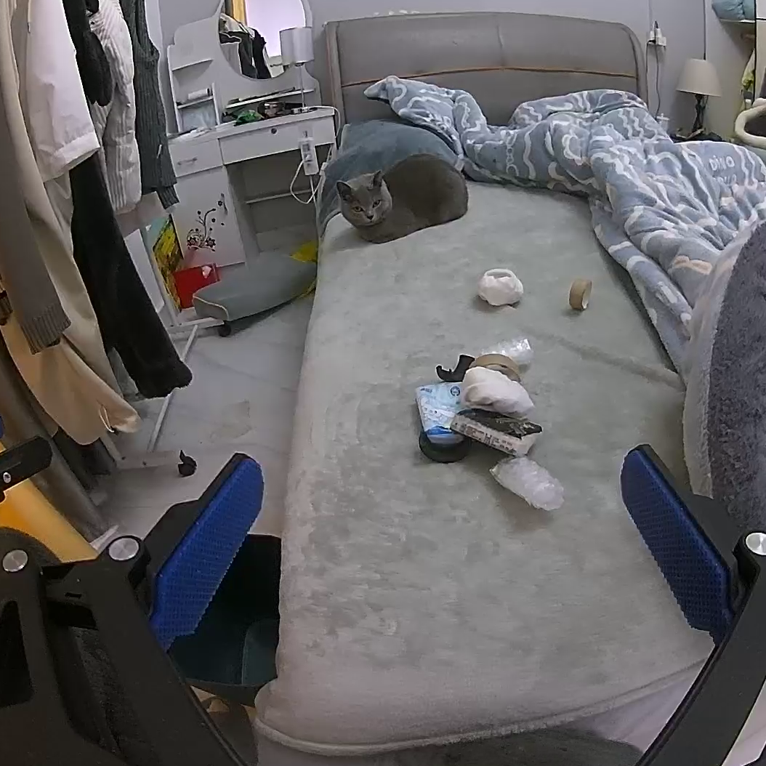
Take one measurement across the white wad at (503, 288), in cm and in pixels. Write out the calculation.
True size ≈ 6.5 cm
Endpoints: (478, 288), (522, 288)
Apparent size = 522 − 478 = 44 px
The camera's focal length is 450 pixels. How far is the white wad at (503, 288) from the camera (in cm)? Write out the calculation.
Distance = focal length × true size ÷ apparent size = 450 × 6.5 ÷ 44 = 66.5 cm
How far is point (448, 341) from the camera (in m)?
0.590
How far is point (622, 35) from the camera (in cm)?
178.9
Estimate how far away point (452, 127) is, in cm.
137.3
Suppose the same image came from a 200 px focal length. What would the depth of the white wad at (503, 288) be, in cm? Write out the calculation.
Distance = focal length × true size ÷ apparent size = 200 × 6.5 ÷ 44 = 29.5 cm
